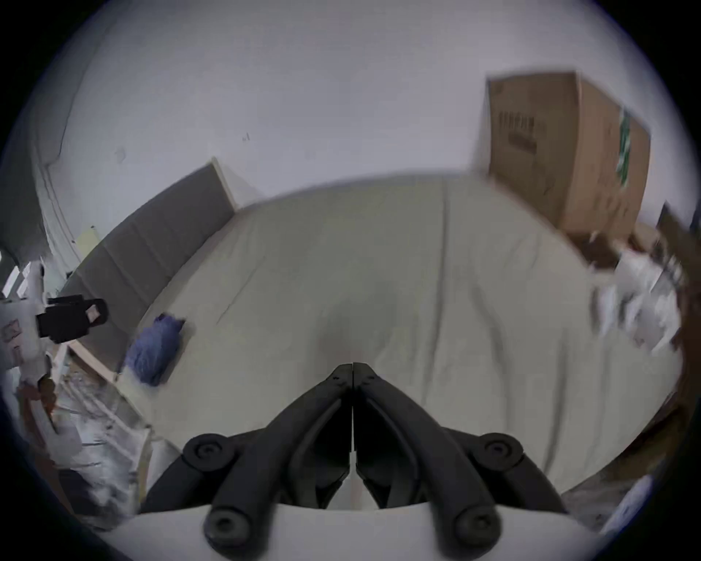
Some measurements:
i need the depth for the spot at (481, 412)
20.9 centimeters
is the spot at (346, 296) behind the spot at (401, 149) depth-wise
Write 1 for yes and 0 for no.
0
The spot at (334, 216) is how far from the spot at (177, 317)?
62.5 centimeters
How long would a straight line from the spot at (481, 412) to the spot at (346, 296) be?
31.6 centimeters
